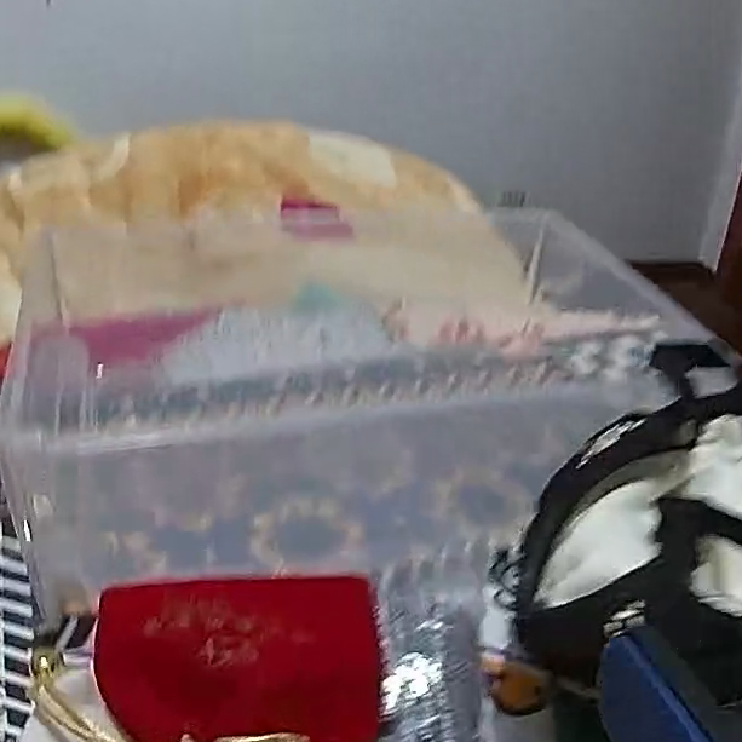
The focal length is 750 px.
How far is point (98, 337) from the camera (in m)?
0.345
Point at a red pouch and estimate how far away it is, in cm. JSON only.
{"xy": [206, 659], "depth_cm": 16.4}
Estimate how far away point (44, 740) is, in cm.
16.3
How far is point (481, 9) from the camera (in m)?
1.559
